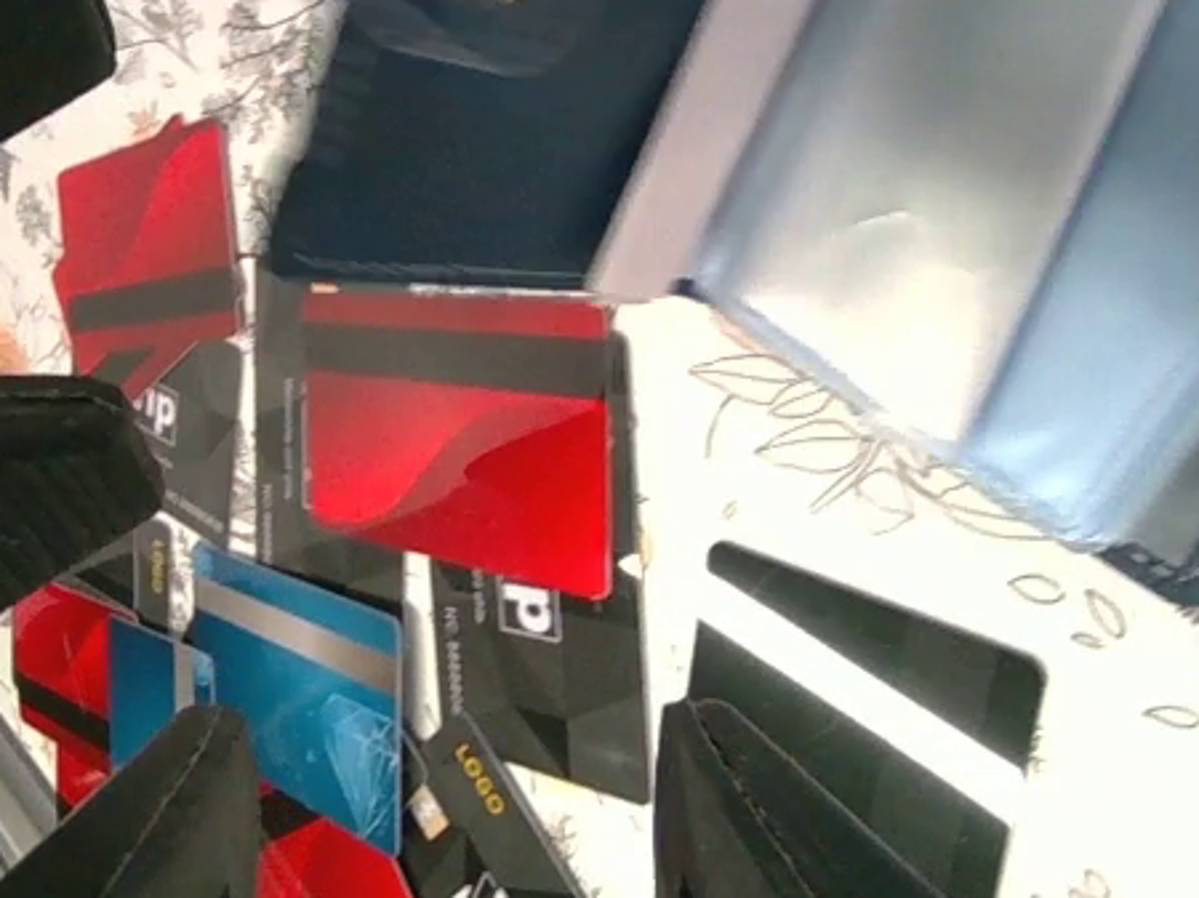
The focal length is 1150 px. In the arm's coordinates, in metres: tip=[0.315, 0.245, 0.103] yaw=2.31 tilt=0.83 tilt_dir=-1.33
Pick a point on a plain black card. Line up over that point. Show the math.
Plain black card: at (971, 680)
Going straight down, the gripper lands at: (945, 548)
Error right in the picture: about 0.004 m
Error up in the picture: about -0.018 m
Picture right, in the arm's axes = (cos(yaw), sin(yaw)) = (cos(2.31), sin(2.31)) = (-0.674, 0.739)
Picture up, in the arm's axes = (-sin(yaw), cos(yaw)) = (-0.739, -0.674)
Move = error right * picture right + error up * picture up = 0.004 * (-0.674, 0.739) + (-0.018) * (-0.739, -0.674) = (0.011, 0.015) m
Target = tip + move = (0.315, 0.245) + (0.011, 0.015) = (0.326, 0.260) m
Length of the move = sqrt(0.011^2 + 0.015^2) = 0.019 m
Lined up already (within 0.02 m)? 0.019 < 0.02, so yes
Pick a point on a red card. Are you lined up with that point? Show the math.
Red card: at (147, 265)
Going straight down, the gripper lands at: (945, 548)
Error right in the picture: about -0.211 m
Error up in the picture: about 0.042 m
Picture right, in the arm's axes = (cos(yaw), sin(yaw)) = (cos(2.31), sin(2.31)) = (-0.674, 0.739)
Picture up, in the arm's axes = (-sin(yaw), cos(yaw)) = (-0.739, -0.674)
Move = error right * picture right + error up * picture up = -0.211 * (-0.674, 0.739) + 0.042 * (-0.739, -0.674) = (0.111, -0.184) m
Target = tip + move = (0.315, 0.245) + (0.111, -0.184) = (0.426, 0.061) m
Length of the move = sqrt(0.111^2 + (-0.184)^2) = 0.215 m
Lined up (within 0.02 m)? 0.215 >= 0.02, so no
